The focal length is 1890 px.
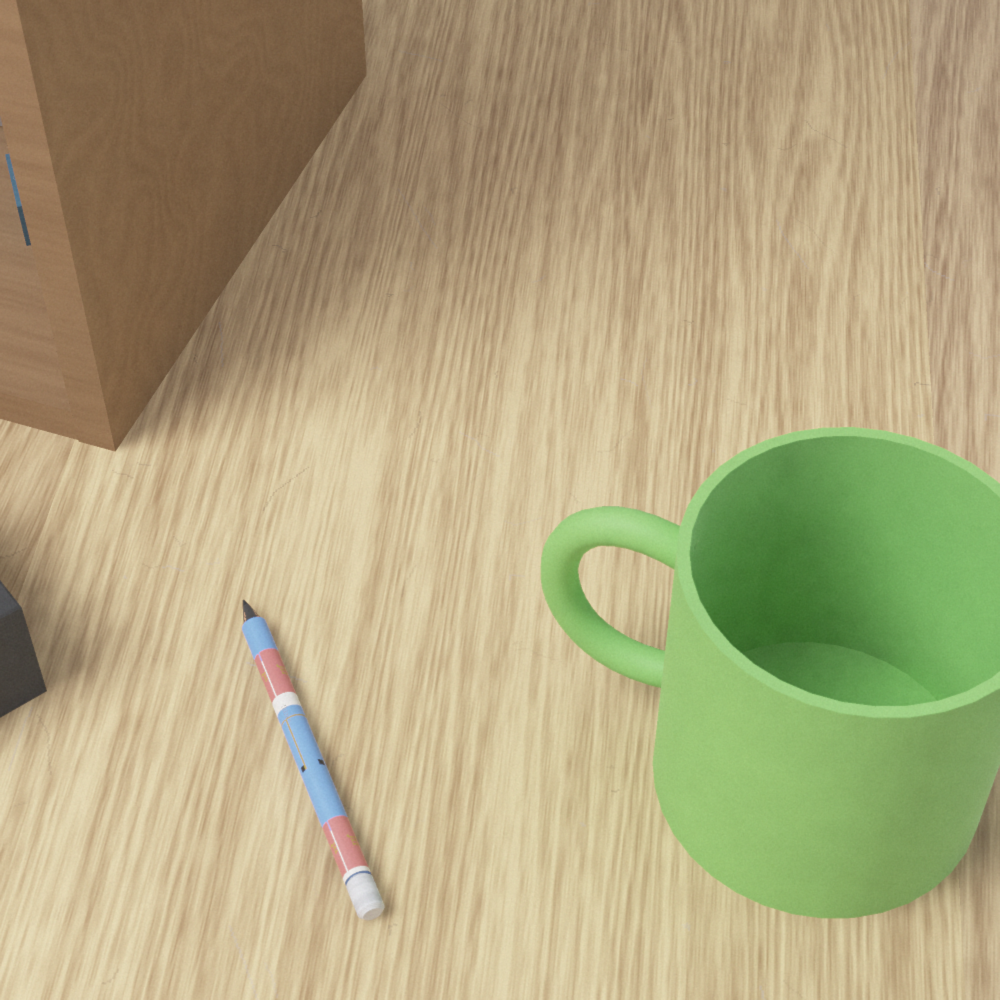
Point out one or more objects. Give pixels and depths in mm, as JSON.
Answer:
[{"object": "pen", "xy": [312, 767], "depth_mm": 492}]

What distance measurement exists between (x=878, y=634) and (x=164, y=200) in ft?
0.799

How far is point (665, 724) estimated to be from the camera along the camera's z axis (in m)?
0.470

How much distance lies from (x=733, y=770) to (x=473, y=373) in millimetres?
198

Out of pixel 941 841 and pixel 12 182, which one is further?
pixel 12 182

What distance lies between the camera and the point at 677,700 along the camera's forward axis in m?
0.453

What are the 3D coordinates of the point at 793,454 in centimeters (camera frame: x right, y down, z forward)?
(7.2, -1.1, 46.3)

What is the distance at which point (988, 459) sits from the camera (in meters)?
0.574

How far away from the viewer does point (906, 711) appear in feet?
1.335

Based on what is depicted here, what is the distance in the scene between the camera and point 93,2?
0.492m

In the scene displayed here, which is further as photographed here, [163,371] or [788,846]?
[163,371]

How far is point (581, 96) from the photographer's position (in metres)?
0.693

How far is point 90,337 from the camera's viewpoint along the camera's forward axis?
1.770 feet

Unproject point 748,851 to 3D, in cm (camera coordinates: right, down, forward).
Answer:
(6.0, 8.5, 46.0)

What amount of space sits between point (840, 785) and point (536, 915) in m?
0.090

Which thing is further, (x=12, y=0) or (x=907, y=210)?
(x=907, y=210)

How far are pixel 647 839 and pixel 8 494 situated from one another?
8.63 inches

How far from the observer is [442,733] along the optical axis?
507 millimetres
